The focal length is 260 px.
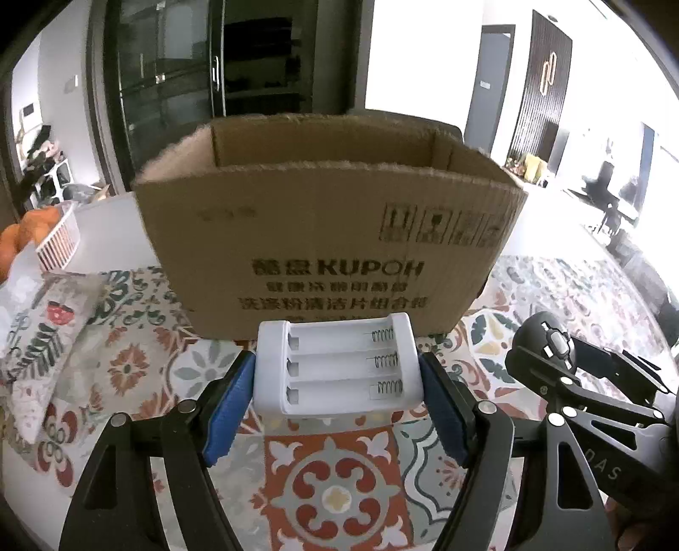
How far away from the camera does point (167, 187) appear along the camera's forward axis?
10.4 cm

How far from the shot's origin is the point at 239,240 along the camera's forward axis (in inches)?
5.25

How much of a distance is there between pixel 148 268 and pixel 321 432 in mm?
282

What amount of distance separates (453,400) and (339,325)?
6.7cm

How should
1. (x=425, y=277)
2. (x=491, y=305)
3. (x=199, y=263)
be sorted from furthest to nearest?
(x=491, y=305), (x=425, y=277), (x=199, y=263)

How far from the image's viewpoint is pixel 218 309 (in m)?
0.18

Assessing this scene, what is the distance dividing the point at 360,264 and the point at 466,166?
134 mm

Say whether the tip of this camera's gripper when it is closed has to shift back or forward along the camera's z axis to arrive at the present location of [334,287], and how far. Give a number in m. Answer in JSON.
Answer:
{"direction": "forward", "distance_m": 0.036}

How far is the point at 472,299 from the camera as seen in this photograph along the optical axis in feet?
0.62

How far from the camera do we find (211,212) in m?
0.12

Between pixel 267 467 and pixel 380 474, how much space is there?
0.251ft

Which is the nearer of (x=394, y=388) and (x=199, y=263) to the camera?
(x=394, y=388)

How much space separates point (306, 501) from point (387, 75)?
1.45 m

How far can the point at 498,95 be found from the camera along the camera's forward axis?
2.19m

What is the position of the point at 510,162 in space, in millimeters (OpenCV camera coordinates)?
(1747, -1264, 1975)

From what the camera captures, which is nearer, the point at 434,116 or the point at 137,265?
the point at 137,265

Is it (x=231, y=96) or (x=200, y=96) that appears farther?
(x=231, y=96)

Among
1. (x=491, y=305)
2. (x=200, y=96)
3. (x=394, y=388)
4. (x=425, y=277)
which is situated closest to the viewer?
(x=394, y=388)

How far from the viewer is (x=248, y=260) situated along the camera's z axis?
14.4 centimetres

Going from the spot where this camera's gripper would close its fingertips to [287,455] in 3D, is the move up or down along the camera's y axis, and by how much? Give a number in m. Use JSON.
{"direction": "down", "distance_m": 0.080}

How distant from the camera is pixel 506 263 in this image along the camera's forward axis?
0.32 meters

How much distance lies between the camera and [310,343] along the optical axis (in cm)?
12.4

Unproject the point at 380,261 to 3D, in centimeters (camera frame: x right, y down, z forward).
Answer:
(2.5, -1.6, 15.2)

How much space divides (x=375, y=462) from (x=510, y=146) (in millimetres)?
2900

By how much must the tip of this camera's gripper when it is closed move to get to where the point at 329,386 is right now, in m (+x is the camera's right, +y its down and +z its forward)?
(-0.003, 0.009, -0.019)

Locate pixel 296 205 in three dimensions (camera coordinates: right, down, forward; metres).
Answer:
(-0.020, -0.040, 0.121)

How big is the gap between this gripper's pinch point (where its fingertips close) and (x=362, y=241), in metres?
0.06
